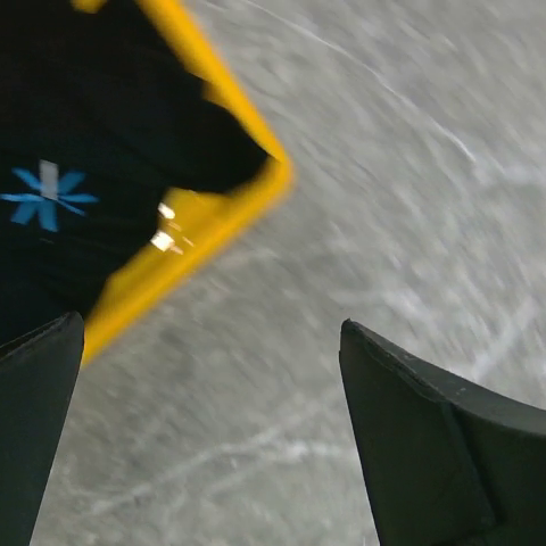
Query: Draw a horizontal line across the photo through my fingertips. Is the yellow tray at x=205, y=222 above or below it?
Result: Above
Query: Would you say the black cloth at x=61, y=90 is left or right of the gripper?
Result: Left
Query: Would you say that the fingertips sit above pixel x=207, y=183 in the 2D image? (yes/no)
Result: No
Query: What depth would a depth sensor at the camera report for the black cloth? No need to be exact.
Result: ~27 cm
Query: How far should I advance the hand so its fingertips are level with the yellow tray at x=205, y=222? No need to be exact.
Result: ~14 cm
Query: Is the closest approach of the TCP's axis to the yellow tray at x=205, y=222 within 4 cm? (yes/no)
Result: No
